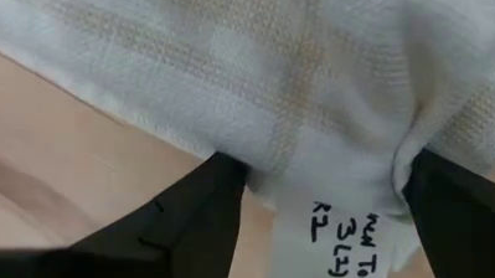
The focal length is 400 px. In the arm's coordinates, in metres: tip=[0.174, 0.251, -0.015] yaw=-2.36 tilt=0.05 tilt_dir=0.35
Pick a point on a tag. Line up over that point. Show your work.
Tag: pixel (333, 242)
Spot straight below the gripper: (327, 165)
Gap right in the picture ≈ 0.002 m
Gap up in the picture ≈ -0.022 m
Picture right, in the arm's axes = (cos(yaw), sin(yaw)) = (cos(-2.36), sin(-2.36)) = (-0.710, -0.704)
Picture up, in the arm's axes = (-sin(yaw), cos(yaw)) = (0.704, -0.710)
Move = gap right * picture right + gap up * picture up = 0.002 * (-0.710, -0.704) + (-0.022) * (0.704, -0.710) = (-0.017, 0.014) m
New position = tip + move = (0.174, 0.251) + (-0.017, 0.014) = (0.157, 0.265) m
Length of the move = sqrt((-0.017)^2 + 0.014^2) = 0.022 m
Lined up to begin with (within 0.02 m)? 0.022 >= 0.02, so no
